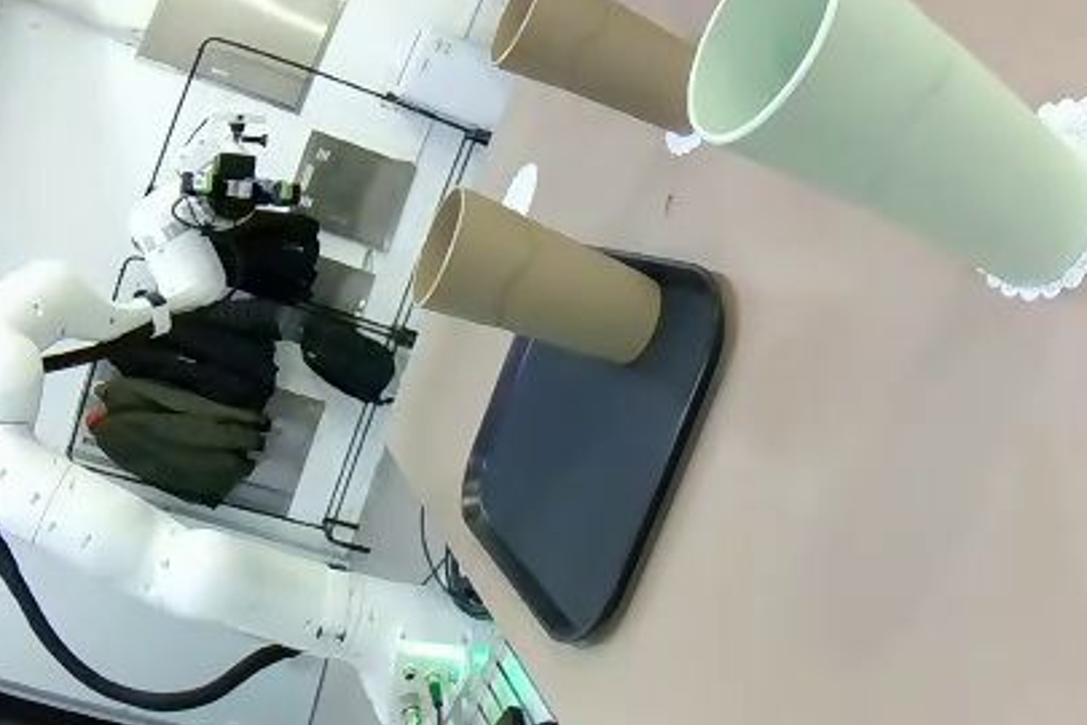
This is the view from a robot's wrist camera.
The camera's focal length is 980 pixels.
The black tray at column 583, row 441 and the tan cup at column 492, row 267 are 6.7 in apart.
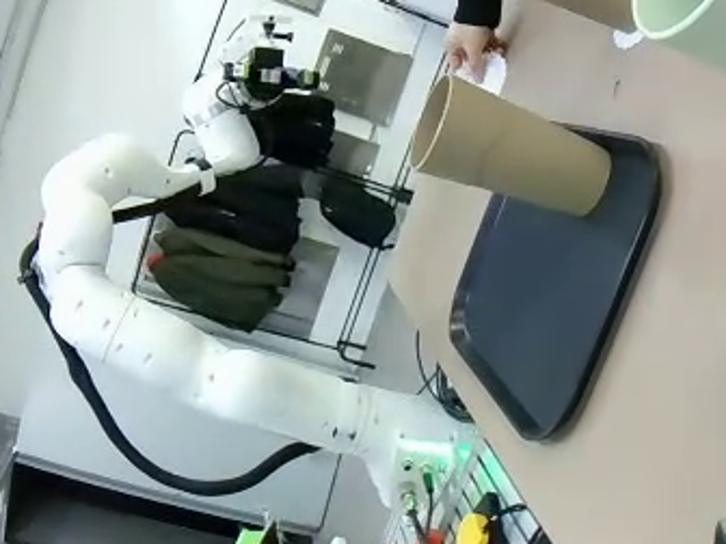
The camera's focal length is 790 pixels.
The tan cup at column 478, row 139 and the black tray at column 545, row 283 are 6.7 in apart.
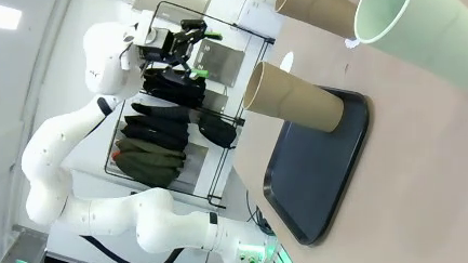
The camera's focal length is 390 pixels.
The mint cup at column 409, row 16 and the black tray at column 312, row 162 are 17.8 in apart.
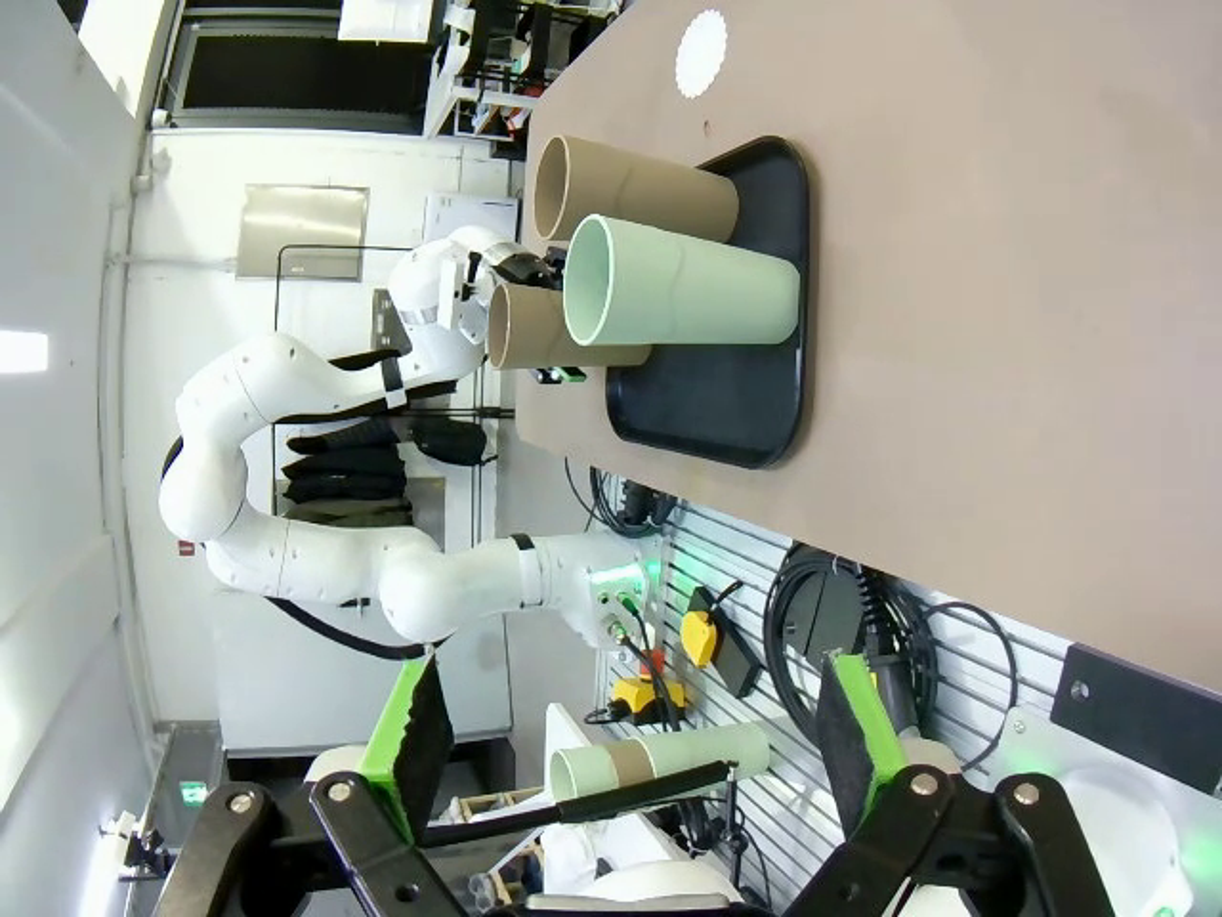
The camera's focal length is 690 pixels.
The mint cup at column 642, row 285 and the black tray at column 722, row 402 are 7.6 in apart.
